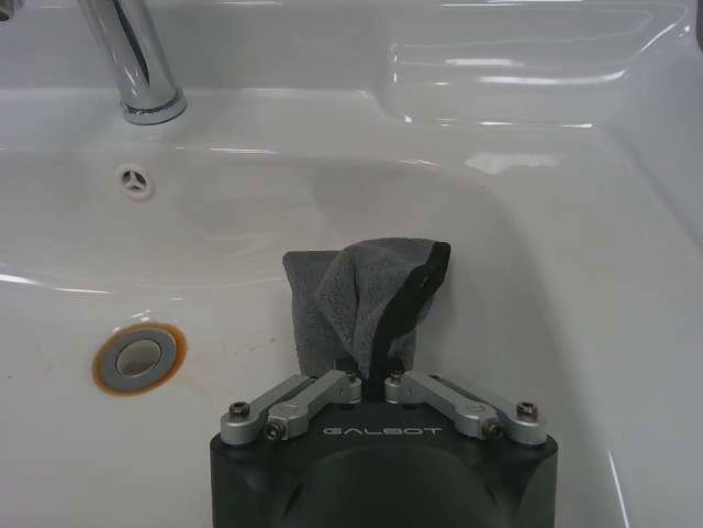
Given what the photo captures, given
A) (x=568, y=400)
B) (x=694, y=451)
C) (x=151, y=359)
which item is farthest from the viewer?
(x=151, y=359)

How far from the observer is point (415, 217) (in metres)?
0.288

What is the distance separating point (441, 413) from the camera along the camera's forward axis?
137 mm

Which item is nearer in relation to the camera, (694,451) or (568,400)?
(694,451)

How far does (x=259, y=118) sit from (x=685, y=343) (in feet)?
0.961

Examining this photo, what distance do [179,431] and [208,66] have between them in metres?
0.280

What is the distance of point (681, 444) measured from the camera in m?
0.144

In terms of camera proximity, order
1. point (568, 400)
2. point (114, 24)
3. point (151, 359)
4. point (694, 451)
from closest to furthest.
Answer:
point (694, 451), point (568, 400), point (114, 24), point (151, 359)

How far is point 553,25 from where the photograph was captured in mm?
305

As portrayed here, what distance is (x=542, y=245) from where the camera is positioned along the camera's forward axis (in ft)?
0.715

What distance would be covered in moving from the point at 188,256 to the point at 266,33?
183mm

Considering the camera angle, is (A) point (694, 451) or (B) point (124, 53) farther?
(B) point (124, 53)

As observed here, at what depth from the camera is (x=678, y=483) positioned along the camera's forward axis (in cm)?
14.0

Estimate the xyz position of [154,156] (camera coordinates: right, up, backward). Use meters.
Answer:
(-0.135, 0.078, -0.299)

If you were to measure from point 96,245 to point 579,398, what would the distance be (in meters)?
0.348

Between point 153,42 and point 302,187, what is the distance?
143mm

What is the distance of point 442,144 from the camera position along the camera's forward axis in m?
0.295

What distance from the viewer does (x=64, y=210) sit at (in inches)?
12.80

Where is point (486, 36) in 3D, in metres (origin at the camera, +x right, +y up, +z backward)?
(0.104, 0.171, -0.312)

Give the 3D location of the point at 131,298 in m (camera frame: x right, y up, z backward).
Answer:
(-0.178, -0.026, -0.351)

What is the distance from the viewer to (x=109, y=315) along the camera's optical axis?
1.135 ft

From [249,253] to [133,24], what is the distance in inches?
6.67
